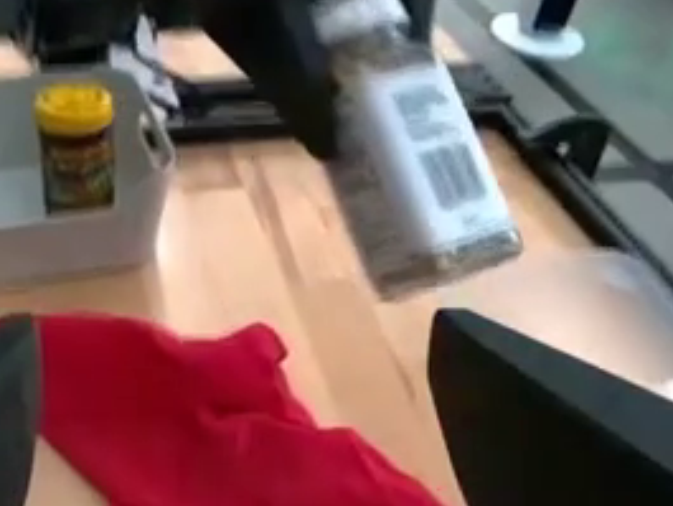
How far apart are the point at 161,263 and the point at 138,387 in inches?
5.37

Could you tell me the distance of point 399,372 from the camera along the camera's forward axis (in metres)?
0.524

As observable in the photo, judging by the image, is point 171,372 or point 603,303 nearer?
point 171,372

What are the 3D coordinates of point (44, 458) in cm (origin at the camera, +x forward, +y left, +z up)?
(42.4, 15.5, -11.0)

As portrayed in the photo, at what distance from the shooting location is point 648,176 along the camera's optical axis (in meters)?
2.533

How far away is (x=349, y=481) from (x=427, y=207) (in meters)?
0.166

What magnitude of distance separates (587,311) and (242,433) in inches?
10.60

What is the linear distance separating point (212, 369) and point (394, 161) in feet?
0.624

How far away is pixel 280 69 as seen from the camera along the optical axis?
0.988 feet

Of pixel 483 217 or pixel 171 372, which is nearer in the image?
pixel 483 217

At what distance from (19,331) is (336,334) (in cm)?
44.4

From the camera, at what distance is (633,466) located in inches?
2.98

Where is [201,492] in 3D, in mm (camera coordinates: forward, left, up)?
(412, 68, -119)

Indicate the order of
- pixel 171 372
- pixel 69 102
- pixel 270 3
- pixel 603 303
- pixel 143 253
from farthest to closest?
pixel 603 303 → pixel 143 253 → pixel 69 102 → pixel 171 372 → pixel 270 3

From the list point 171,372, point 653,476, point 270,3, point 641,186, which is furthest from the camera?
point 641,186

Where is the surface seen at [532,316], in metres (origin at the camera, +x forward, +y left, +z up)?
(0.576, -0.121, -0.040)

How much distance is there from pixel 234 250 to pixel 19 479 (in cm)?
48.6

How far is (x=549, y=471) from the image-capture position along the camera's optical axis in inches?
3.33

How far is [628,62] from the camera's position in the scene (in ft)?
10.136

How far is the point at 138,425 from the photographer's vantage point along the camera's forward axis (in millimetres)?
436

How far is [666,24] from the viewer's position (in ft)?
11.140

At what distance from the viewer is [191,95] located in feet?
2.267

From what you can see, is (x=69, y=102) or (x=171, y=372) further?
(x=69, y=102)
